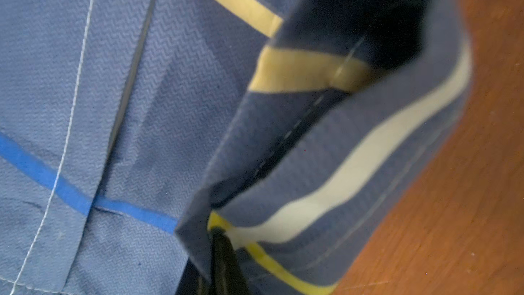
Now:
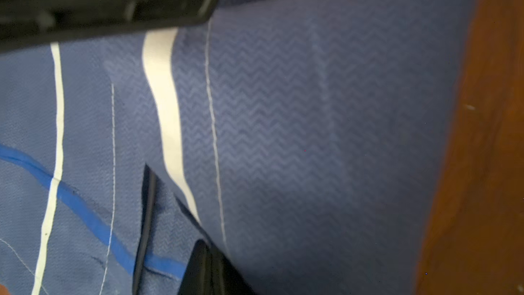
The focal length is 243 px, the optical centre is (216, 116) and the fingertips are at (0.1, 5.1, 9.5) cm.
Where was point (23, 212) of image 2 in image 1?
out of view
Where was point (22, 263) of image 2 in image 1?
out of view
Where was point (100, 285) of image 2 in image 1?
[37, 230]
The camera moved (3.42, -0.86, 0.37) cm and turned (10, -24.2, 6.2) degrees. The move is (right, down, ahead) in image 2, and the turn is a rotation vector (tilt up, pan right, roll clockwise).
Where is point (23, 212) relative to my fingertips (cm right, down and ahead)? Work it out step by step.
Same point in image 1: out of view, so can't triangulate
Depth: about 15.8 cm
Right of the camera: about -12.5 cm
Down from the camera: about 5.8 cm
Offset = (right, down, depth) - fingertips = (-12.5, 5.8, 15.8) - (0.1, 5.1, 9.5) = (-12.6, 0.7, 6.3) cm
Would closing now pinch that exact spot? no
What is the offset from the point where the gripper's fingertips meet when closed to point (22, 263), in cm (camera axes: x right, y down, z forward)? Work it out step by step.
Same point in image 1: out of view, so can't triangulate
Depth: about 16.1 cm
Right of the camera: about -12.9 cm
Down from the camera: about 9.1 cm
Offset = (right, down, depth) - fingertips = (-12.9, 9.1, 16.1) - (0.1, 5.1, 9.5) = (-13.0, 4.0, 6.6) cm
Would closing now pinch that exact spot? no
